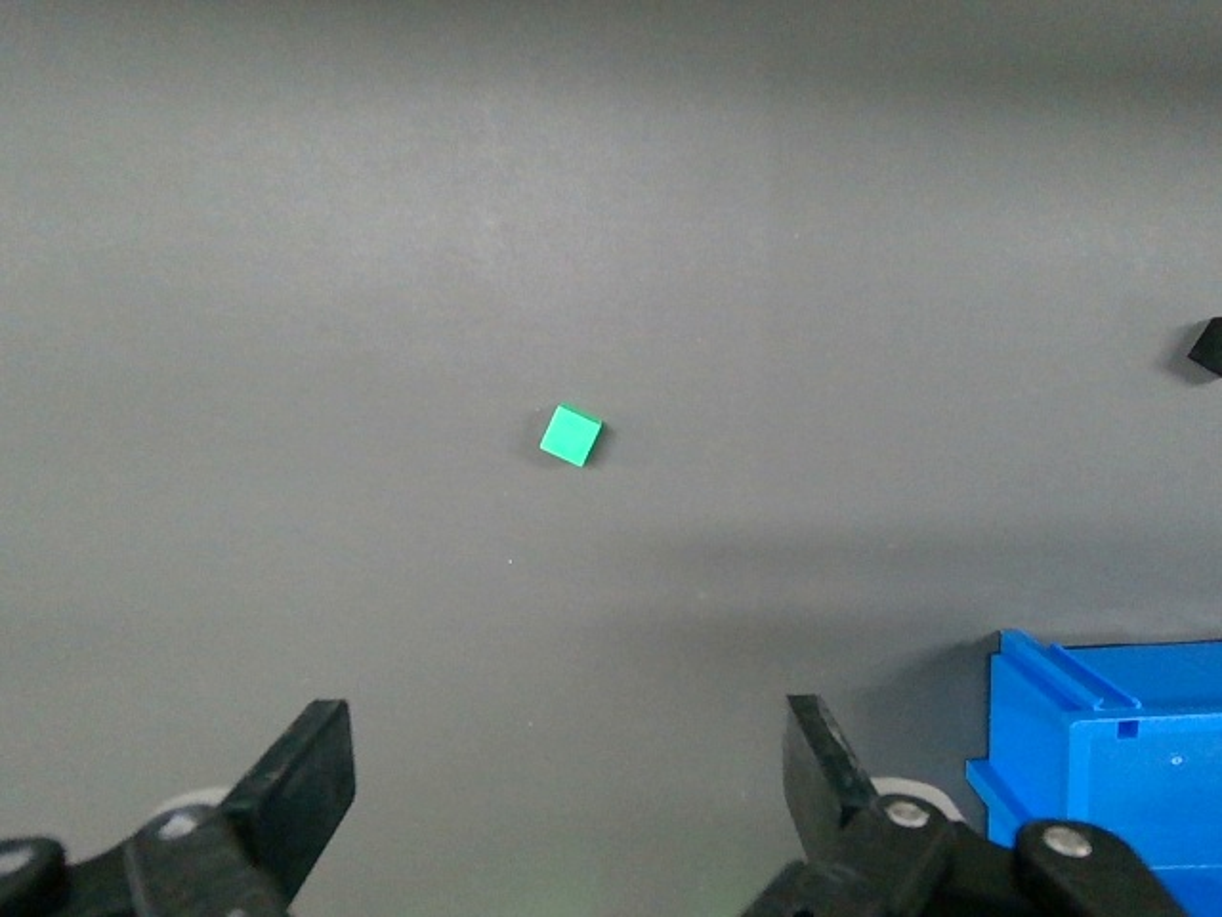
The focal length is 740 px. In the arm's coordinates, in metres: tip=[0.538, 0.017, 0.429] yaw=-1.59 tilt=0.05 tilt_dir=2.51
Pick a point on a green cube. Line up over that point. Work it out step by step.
Green cube: pixel (569, 434)
Going straight down, the gripper lands at: (621, 472)
Error right in the image ~ -0.038 m
Error up in the image ~ 0.034 m
Image right, in the arm's axes = (cos(yaw), sin(yaw)) = (cos(-1.59), sin(-1.59)) = (-0.019, -1.000)
Image up, in the arm's axes = (-sin(yaw), cos(yaw)) = (1.000, -0.019)
Move = error right * image right + error up * image up = -0.038 * (-0.019, -1.000) + 0.034 * (1.000, -0.019) = (0.035, 0.037) m
Target = tip + move = (0.538, 0.017) + (0.035, 0.037) = (0.573, 0.054) m
Distance to move = sqrt(0.035**2 + 0.037**2) = 0.051 m
Lined up before moving (within 0.02 m)? 0.051 >= 0.02, so no
